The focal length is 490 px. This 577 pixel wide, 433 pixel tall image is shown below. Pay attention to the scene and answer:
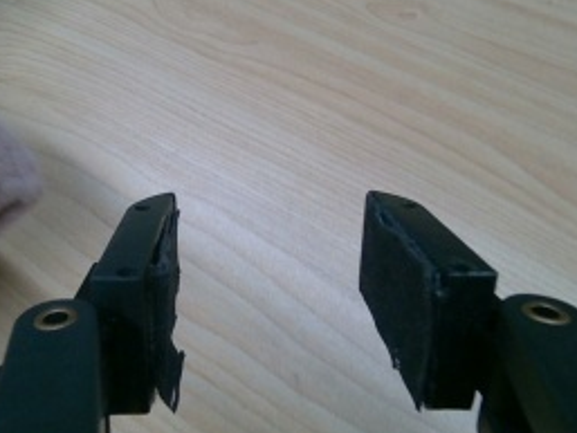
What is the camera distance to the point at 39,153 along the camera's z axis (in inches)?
8.47

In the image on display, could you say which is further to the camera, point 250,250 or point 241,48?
point 241,48

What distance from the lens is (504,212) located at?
0.213m

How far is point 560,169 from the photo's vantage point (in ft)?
0.739

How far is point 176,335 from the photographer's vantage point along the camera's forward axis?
177 millimetres

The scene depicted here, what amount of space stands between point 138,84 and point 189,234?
94 millimetres

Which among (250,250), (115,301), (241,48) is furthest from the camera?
(241,48)

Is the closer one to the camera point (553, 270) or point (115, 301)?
point (115, 301)

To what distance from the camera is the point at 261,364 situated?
0.572 feet

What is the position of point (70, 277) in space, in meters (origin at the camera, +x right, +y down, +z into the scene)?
(-0.087, 0.024, 0.185)

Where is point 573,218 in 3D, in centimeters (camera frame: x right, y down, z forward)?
(11.5, 0.1, 21.3)

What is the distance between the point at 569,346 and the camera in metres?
0.067

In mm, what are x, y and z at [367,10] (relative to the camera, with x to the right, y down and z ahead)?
(43, -116, 275)

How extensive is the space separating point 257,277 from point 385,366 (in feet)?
0.183

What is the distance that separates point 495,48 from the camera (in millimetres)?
263

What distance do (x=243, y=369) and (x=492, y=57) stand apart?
200 mm

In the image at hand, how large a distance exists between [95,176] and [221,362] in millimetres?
101

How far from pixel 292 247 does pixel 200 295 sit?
4.1 centimetres

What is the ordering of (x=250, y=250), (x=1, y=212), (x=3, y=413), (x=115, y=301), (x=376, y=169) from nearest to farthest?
(x=3, y=413) → (x=115, y=301) → (x=1, y=212) → (x=250, y=250) → (x=376, y=169)

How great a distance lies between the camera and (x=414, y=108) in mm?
240

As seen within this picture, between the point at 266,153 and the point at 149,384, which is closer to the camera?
the point at 149,384

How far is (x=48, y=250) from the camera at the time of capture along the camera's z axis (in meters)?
0.190

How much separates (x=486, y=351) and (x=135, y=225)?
0.203 ft
